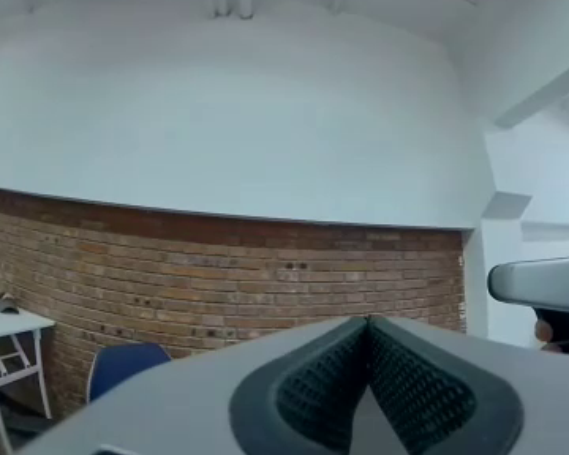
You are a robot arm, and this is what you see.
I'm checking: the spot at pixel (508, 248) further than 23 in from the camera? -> yes
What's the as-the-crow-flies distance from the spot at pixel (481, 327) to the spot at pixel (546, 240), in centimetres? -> 127.5 cm
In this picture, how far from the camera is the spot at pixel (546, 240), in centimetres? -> 139.7 cm
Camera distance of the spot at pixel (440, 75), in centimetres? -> 149.8 cm
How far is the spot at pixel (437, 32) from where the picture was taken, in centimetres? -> 147.1 cm
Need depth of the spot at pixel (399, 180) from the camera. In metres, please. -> 1.351 m
